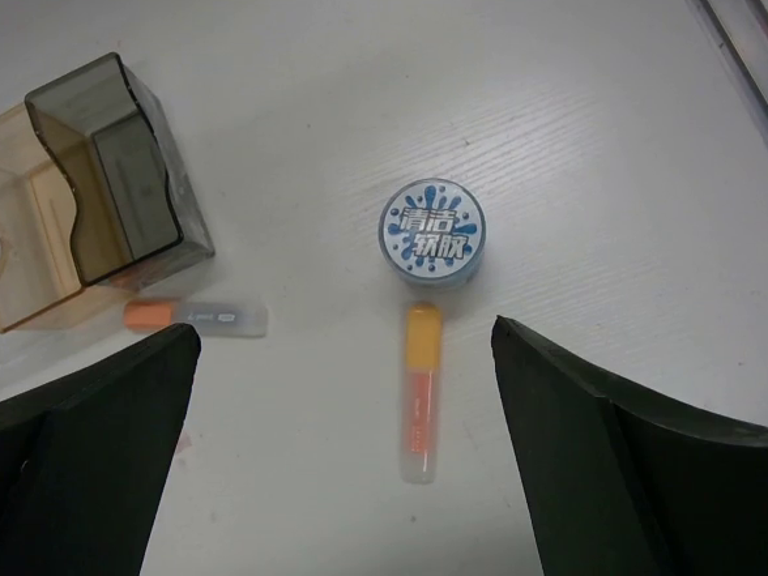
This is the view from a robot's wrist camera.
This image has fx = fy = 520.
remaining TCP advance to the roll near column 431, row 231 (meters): 0.131
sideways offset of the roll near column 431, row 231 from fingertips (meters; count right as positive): 0.047
